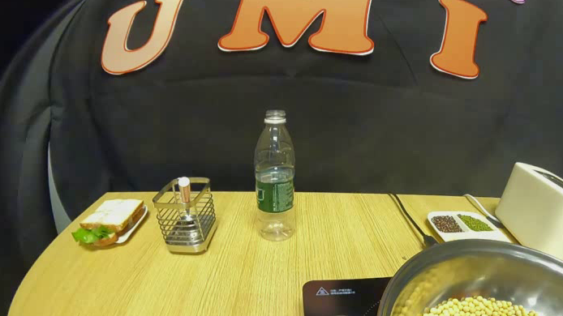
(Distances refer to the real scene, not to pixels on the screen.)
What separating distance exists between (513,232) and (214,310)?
1.820ft

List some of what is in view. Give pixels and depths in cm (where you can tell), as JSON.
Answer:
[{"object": "wire basket", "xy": [185, 215]}, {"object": "plate", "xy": [131, 230], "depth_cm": 41.7}, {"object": "water bottle", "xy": [275, 176]}, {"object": "wooden table", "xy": [170, 307], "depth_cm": 26.3}, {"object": "steel pot", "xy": [518, 274], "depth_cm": 15.6}, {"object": "dark induction cooktop", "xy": [341, 296], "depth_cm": 21.6}]

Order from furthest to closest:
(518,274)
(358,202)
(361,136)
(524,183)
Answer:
(361,136), (358,202), (524,183), (518,274)

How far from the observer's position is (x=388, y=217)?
1.545 feet

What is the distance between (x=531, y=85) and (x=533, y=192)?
48.8 centimetres

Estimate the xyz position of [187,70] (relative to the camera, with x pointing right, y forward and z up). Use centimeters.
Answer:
(-24.7, 60.1, 25.9)

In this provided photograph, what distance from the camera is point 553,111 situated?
1.613 feet

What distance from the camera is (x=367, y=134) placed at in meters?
0.623

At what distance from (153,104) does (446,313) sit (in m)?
0.766

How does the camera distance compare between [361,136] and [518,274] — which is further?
[361,136]

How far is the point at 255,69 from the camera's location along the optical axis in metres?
0.596

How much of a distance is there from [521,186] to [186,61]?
821mm

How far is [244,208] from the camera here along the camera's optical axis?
1.741ft

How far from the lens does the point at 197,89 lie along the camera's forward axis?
61.9 centimetres

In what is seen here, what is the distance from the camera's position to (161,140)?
67.1 centimetres

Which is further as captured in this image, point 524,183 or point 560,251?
point 524,183

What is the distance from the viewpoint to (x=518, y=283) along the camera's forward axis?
152mm

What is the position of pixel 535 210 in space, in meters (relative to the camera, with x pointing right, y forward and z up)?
(0.452, 0.291, -0.078)
